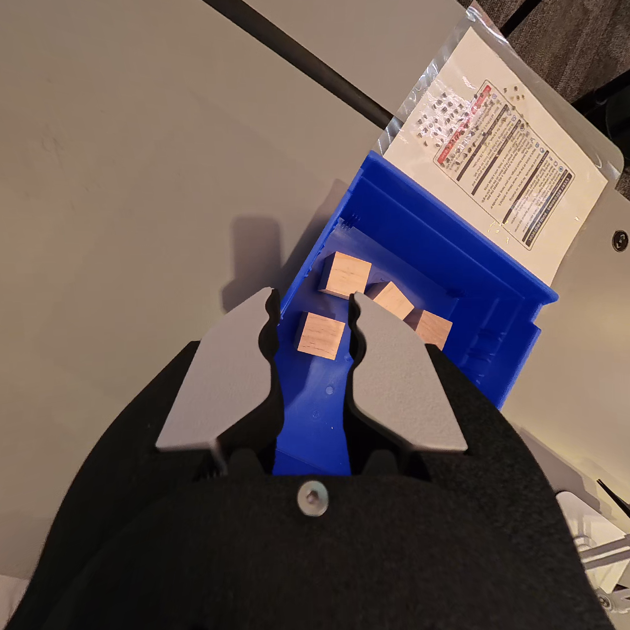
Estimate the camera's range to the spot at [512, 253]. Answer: 13.5 inches.
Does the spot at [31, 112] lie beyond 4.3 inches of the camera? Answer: Yes.
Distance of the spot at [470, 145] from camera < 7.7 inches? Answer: No.
